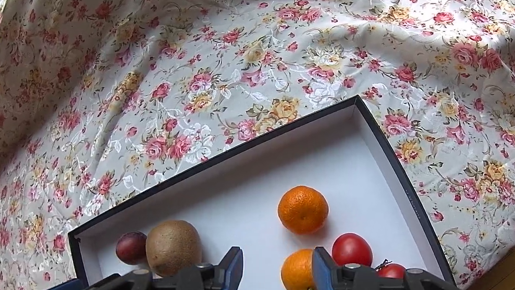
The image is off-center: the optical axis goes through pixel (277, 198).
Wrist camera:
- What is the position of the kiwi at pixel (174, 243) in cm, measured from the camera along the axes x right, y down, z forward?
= (-8.7, 4.9, 22.2)
